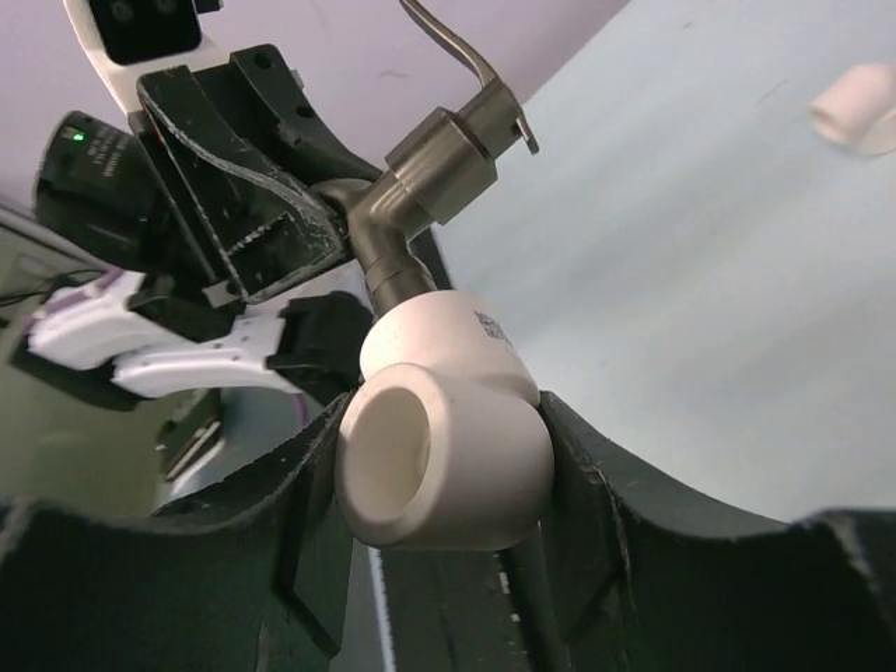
Operator: How far to the left or right of where the gripper is pointing is the white elbow fitting @ (462, 420)? Answer in millimeters.
Robot: right 3 mm
